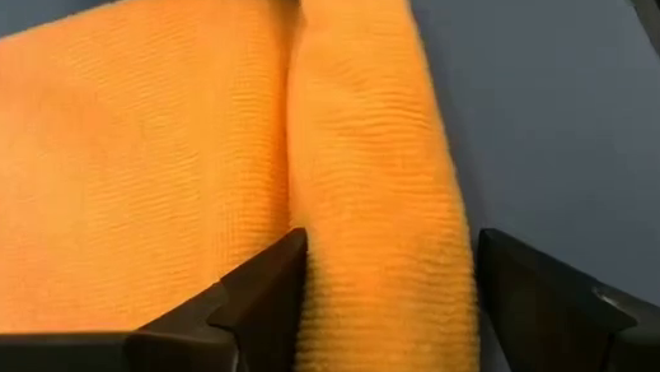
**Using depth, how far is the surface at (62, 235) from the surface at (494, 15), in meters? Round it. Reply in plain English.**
Taking depth into account, the surface at (62, 235) and the surface at (494, 15) are 0.15 meters apart.

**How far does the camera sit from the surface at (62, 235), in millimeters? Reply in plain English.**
The surface at (62, 235) appears at a camera distance of 136 millimeters.

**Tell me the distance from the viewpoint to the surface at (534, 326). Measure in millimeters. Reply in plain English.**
Relative to the camera, the surface at (534, 326) sits at a depth of 77 millimeters.

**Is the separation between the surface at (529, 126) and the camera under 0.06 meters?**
No

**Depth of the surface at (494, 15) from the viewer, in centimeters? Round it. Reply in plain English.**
The depth of the surface at (494, 15) is 12 centimeters.

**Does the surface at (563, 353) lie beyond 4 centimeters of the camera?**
Yes

